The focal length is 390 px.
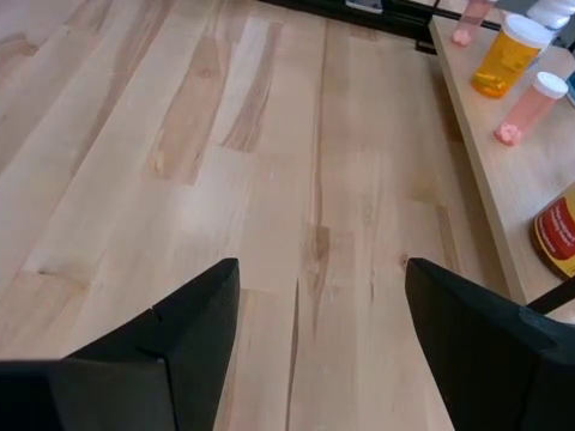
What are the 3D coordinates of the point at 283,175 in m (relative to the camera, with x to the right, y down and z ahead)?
(-0.003, -0.034, 0.335)

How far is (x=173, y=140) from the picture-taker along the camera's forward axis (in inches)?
13.20

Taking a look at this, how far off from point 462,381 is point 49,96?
380 mm

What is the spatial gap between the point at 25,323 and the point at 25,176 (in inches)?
4.53

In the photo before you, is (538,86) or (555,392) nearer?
(555,392)

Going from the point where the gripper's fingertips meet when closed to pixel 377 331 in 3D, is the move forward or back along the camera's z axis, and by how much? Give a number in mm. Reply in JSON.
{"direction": "forward", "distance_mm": 157}

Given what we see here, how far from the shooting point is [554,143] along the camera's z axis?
0.363 m

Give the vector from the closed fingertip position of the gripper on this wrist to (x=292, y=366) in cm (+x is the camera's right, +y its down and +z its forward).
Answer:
(-1.0, 7.5, 13.2)

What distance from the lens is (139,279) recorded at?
0.256 m

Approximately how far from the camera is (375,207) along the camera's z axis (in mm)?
333

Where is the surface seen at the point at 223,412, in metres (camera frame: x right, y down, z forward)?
(-0.036, 0.110, 0.219)

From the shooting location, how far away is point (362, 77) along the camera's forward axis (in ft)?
1.480

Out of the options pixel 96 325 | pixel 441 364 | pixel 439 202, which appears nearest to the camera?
pixel 441 364

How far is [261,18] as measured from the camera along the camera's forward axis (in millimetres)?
490

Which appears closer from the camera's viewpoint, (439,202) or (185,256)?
(185,256)

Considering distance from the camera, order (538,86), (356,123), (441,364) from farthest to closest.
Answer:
(356,123), (538,86), (441,364)

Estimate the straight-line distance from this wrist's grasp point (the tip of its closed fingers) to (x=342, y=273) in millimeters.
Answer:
183

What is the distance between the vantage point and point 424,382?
250 millimetres

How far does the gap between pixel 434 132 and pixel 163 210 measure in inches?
11.39

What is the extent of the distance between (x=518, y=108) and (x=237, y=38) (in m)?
0.305

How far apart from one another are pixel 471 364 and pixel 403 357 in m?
0.196

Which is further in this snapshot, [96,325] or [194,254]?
[194,254]

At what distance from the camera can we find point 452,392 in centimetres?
8.4

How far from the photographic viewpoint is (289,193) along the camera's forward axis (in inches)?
12.76

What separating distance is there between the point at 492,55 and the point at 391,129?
0.384 feet

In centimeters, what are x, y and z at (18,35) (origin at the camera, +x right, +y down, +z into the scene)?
(-26.0, -17.5, 38.1)

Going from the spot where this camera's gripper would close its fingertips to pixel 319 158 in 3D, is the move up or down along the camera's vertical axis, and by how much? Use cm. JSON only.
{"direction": "up", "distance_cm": 7.0}
